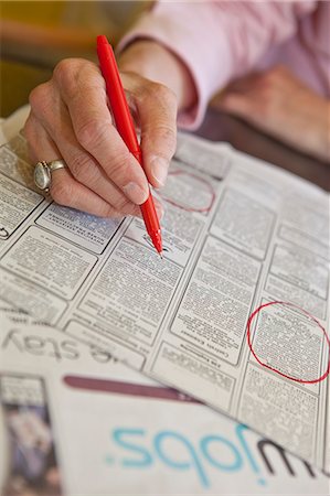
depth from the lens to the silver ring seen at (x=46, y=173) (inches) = 20
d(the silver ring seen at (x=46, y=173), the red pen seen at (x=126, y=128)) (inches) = 2
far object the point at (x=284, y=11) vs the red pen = point at (x=284, y=11)
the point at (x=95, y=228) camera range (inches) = 20
